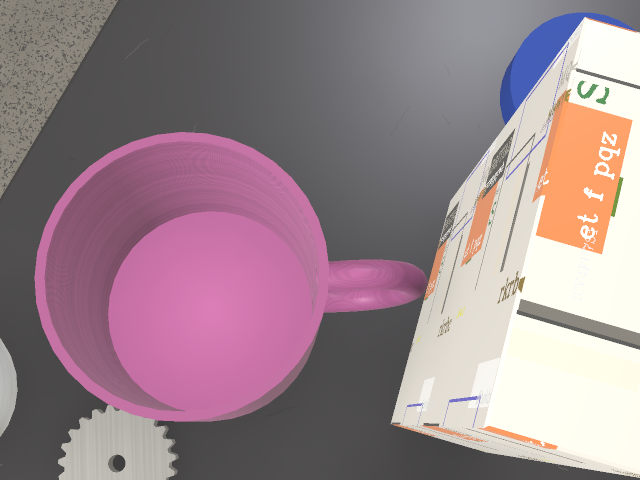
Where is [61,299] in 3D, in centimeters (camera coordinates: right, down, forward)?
(-8.3, 1.9, 28.9)

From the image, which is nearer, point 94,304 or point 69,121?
point 94,304

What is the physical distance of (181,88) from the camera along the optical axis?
390 millimetres

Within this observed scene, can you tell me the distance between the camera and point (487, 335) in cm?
21.4

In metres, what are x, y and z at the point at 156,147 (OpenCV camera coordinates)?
(-0.052, -0.029, 0.283)

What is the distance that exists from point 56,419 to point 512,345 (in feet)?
0.75

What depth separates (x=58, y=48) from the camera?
3.463 feet

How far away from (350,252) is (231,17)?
0.12 meters

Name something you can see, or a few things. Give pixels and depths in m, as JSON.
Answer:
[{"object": "mug", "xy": [195, 279], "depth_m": 0.369}]

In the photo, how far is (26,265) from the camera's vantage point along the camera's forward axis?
0.37 metres

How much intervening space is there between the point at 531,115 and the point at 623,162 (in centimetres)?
4.6

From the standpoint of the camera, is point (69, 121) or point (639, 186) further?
point (69, 121)

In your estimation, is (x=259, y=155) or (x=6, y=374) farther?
(x=6, y=374)

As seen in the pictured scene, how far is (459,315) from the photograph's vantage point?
0.872ft

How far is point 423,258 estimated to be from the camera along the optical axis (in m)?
0.38

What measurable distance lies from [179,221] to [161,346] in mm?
52

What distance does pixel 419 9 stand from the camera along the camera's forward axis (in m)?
0.40

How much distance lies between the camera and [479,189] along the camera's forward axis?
0.991ft
